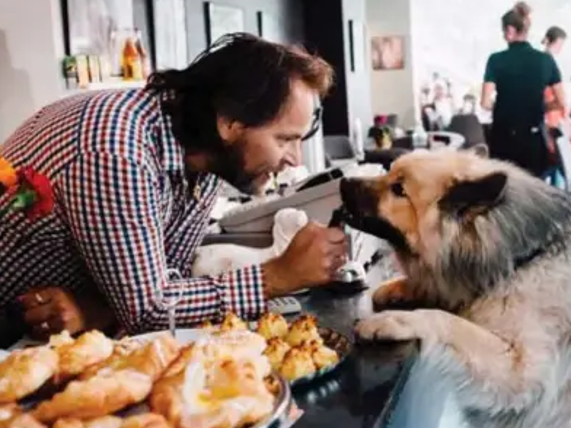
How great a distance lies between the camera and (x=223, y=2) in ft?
23.8

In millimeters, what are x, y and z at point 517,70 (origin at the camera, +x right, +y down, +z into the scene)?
(1755, -1086, 7144)

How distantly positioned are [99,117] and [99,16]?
10.8 feet

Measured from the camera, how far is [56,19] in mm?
4214

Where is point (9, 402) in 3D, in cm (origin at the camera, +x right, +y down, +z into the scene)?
(-26, 18, 95)

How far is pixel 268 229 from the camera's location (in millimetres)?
2514

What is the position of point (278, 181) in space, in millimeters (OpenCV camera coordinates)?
(-28, -143, 4215)

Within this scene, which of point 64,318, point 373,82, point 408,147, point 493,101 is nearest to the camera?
point 64,318

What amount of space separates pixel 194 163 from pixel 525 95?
19.3 feet

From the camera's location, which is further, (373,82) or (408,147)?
(373,82)

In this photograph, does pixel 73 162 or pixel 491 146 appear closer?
pixel 73 162

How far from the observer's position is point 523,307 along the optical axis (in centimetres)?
157

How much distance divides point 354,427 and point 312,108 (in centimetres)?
75

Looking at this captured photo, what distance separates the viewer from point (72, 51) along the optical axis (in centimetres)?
433

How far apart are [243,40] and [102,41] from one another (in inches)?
124

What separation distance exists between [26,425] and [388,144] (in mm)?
7140

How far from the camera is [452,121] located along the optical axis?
1162 cm

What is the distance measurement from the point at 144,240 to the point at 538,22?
15.5 m

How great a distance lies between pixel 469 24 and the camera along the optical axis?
16.3 m

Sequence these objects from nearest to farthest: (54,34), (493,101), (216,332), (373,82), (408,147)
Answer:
(216,332) → (54,34) → (493,101) → (408,147) → (373,82)

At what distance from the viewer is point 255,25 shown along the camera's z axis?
26.2 feet

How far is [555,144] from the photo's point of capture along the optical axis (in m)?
7.17

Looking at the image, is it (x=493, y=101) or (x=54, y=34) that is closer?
(x=54, y=34)
